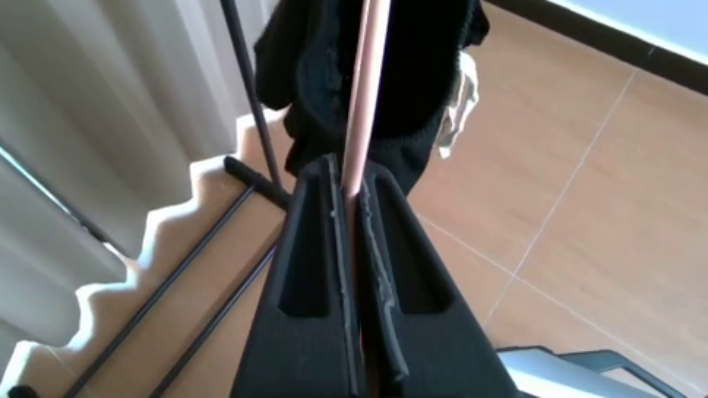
Which of the two, the surface at column 132, row 110 or the surface at column 204, row 120, is further from the camera?
The surface at column 204, row 120
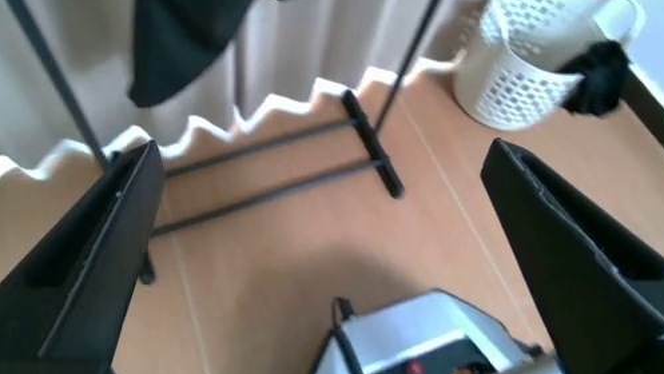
Which of the two, the surface at column 607, row 180 or the surface at column 223, row 246, is further from the camera?
The surface at column 607, row 180
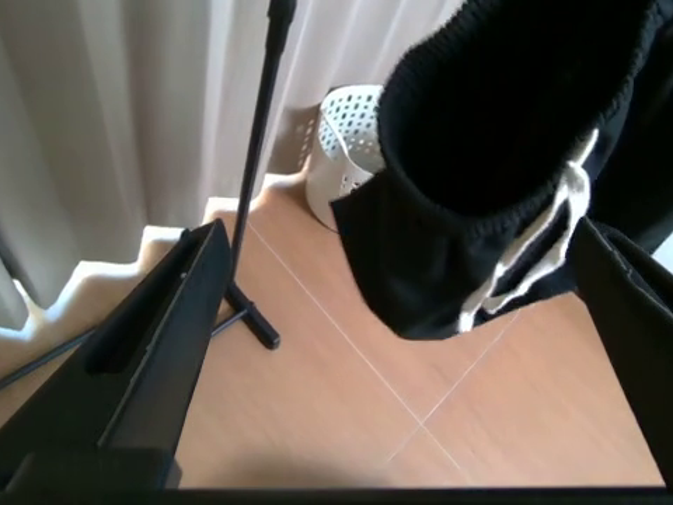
Which of the two, the surface at column 17, row 73 or the surface at column 241, row 347, is further from the camera?
The surface at column 241, row 347
